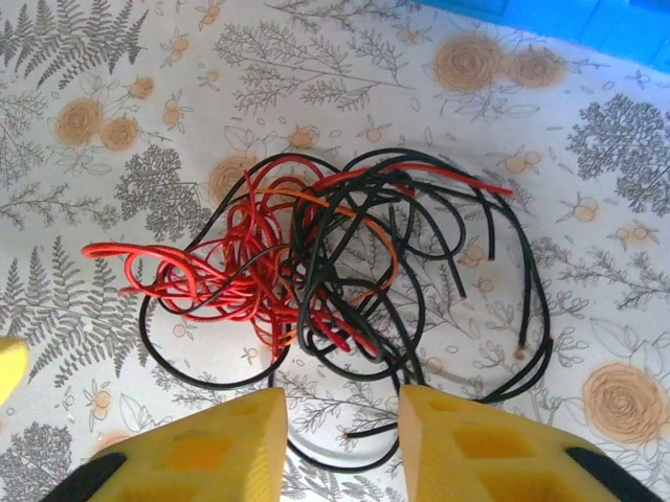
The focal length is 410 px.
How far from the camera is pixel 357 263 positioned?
251 mm

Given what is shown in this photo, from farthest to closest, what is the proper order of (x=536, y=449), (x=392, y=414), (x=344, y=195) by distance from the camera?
(x=392, y=414) > (x=344, y=195) > (x=536, y=449)

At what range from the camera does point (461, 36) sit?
0.893ft

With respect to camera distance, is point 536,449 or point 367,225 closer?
point 536,449

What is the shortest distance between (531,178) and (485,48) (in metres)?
0.10

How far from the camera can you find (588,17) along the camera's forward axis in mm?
213

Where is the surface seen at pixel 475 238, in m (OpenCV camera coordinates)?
(0.082, -0.007, 0.242)

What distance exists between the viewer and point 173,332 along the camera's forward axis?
0.863 feet

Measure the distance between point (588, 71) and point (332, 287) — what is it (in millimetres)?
208

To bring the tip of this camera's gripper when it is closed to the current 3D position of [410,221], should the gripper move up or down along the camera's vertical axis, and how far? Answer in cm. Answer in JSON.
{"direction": "up", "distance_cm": 5.3}

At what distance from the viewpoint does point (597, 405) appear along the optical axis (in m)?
0.21

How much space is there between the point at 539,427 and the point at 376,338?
148 millimetres

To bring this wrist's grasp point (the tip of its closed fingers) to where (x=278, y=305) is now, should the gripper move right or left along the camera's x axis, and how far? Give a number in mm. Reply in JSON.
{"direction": "left", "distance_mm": 35}

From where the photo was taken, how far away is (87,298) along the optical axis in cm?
27.9

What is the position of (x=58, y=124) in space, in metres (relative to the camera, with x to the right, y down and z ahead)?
(-0.220, -0.099, 0.317)

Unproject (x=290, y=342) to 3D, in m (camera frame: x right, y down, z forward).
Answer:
(-0.028, 0.055, 0.243)

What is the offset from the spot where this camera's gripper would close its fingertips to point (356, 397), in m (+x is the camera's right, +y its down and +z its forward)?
(0.009, 0.049, 0.141)

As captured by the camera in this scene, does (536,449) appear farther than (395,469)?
No

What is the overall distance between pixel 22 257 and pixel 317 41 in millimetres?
267

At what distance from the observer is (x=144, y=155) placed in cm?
29.6

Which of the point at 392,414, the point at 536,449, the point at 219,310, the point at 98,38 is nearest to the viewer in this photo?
the point at 536,449

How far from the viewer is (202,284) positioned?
239 mm

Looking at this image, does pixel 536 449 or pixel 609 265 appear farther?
pixel 609 265

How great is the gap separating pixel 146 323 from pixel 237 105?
16.3 centimetres

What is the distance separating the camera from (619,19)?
0.679 feet

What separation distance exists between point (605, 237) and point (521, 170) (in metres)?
0.06

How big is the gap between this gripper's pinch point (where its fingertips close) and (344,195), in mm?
132
